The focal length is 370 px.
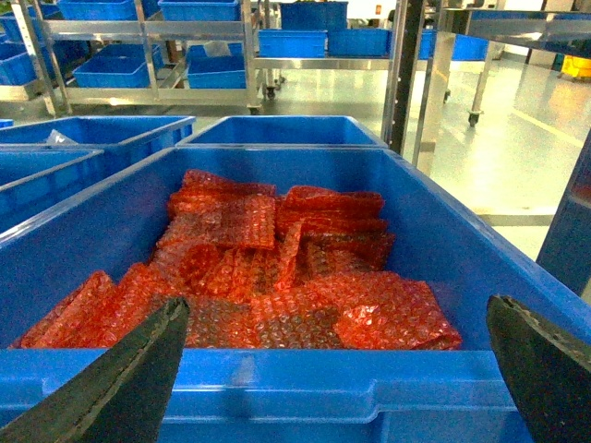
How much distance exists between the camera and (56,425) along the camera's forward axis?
2.39 inches

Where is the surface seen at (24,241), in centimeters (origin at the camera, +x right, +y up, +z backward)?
(-19.6, -0.8, -26.1)

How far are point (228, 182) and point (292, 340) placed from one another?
1.086 feet

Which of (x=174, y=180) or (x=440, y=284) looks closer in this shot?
(x=440, y=284)

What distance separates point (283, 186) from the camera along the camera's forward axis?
0.596 m

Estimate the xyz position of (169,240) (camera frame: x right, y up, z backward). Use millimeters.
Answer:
(-155, -13, -435)

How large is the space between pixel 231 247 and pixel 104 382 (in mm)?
356

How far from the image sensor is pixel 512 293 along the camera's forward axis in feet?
0.733

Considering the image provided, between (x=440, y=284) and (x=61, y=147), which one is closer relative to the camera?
(x=440, y=284)

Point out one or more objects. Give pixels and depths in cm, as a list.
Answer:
- large blue plastic bin [278, 389]: 14.2 cm

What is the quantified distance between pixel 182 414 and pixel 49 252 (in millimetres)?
209

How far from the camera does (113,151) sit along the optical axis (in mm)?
595

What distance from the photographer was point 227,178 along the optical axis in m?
0.554

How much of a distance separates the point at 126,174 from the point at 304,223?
21.4 centimetres

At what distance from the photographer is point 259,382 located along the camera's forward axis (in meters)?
0.145

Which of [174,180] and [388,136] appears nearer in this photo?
[174,180]

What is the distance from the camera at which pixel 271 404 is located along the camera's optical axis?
14.3cm

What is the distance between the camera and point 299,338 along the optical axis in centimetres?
27.8
